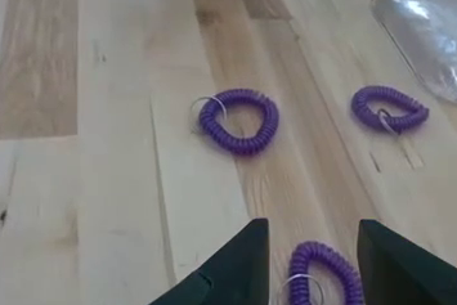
Query: Lateral shift needed to align the end effector with the purple keychain at column 325, row 299? In inches, please. Format: JSON Use signs: + is right.
Result: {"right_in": 0.6}
Query: Along the gripper's forward direction, how far do the fingertips have left to the purple keychain at column 325, row 299? In inches, please. Format: JSON
Result: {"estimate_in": 3.0}
Query: on the wrist cam picture how far up or down is the purple keychain at column 325, row 299 from where the fingers aim
In inches, please. Format: JSON Use signs: + is up.
Result: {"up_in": -3.2}
